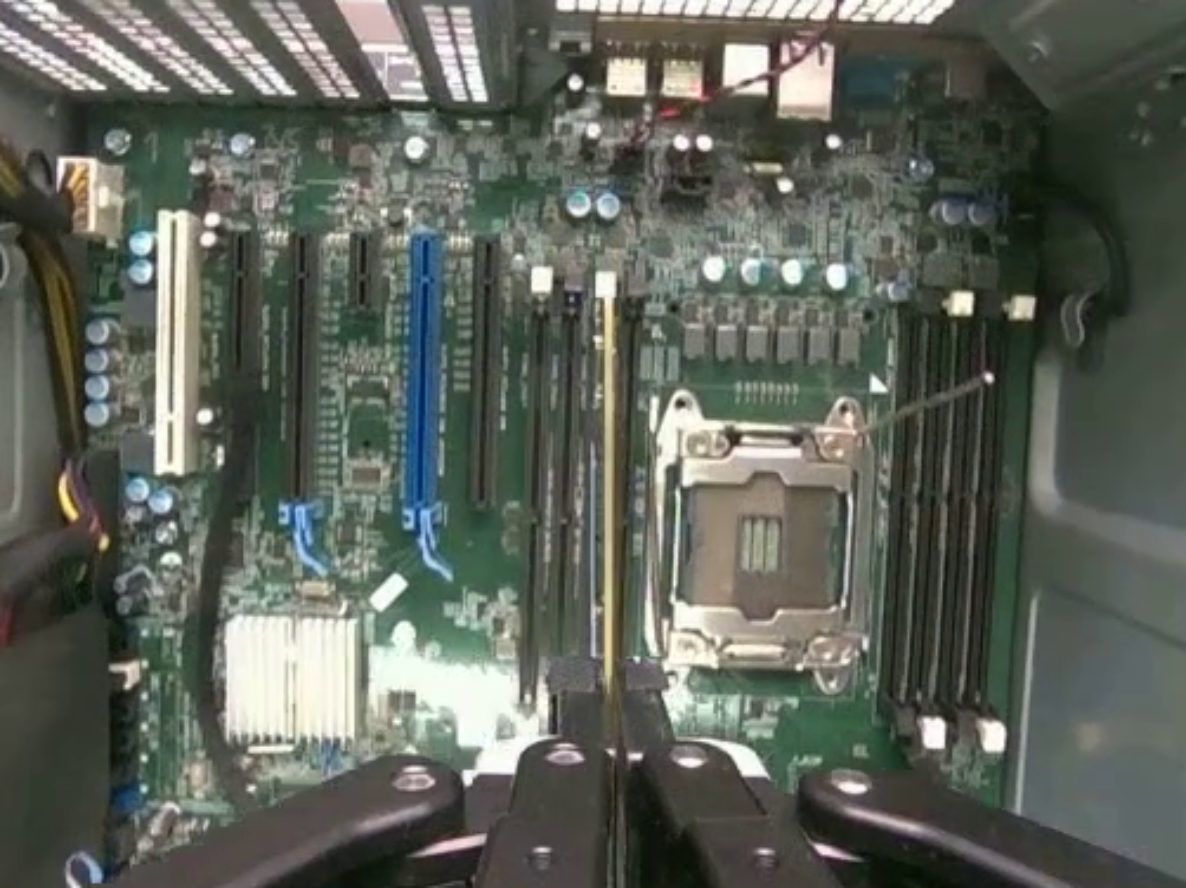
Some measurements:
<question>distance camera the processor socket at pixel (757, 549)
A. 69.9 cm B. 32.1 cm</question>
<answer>B. 32.1 cm</answer>
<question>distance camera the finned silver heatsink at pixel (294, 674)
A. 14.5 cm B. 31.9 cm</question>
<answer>B. 31.9 cm</answer>
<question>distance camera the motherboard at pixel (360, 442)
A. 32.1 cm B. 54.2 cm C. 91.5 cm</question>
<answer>A. 32.1 cm</answer>
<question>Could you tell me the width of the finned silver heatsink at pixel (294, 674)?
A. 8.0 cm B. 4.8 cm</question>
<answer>B. 4.8 cm</answer>
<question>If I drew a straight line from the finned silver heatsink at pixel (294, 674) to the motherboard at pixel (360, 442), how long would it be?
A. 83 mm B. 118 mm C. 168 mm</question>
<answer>A. 83 mm</answer>
